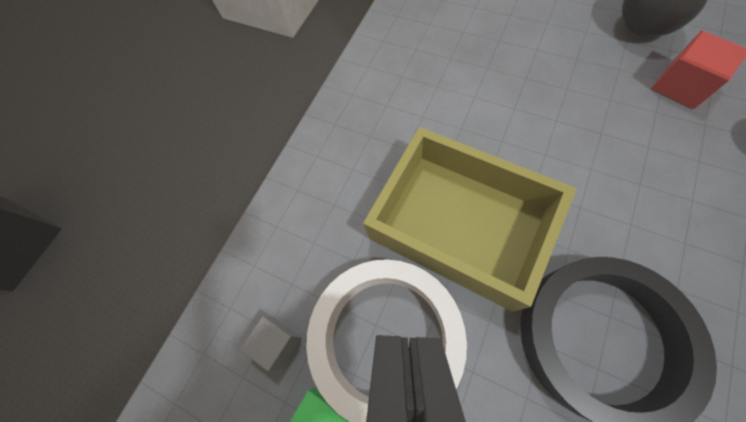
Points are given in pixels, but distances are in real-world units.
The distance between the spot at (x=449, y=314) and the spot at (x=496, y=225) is 78 mm.
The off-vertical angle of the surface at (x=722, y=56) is 90°.
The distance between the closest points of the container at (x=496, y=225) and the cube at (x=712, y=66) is 142 mm.
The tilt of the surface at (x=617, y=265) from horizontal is 0°.
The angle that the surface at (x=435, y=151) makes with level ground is 90°.
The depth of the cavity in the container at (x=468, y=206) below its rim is 32 mm.
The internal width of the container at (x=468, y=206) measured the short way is 72 mm.
